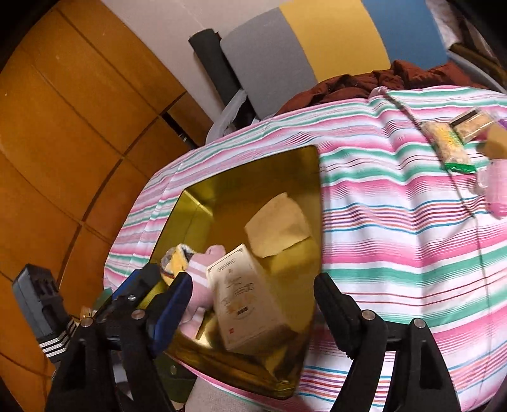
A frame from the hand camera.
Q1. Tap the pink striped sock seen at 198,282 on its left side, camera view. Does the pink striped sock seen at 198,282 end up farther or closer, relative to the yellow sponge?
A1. closer

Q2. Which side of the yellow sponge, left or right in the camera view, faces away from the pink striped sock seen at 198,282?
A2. right

